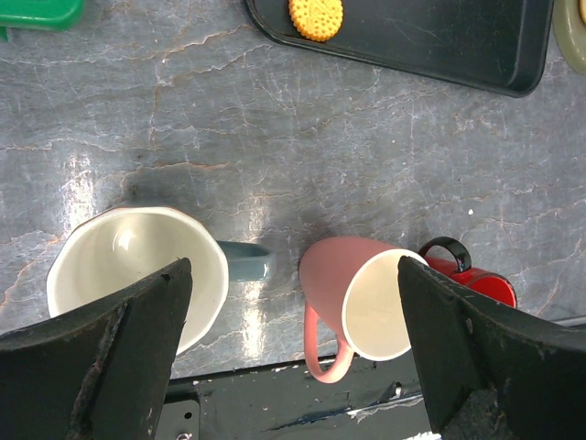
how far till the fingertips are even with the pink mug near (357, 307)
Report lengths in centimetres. 5 cm
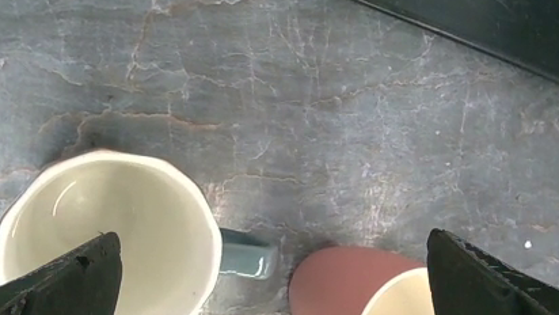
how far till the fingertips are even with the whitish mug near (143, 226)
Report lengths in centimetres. 8 cm
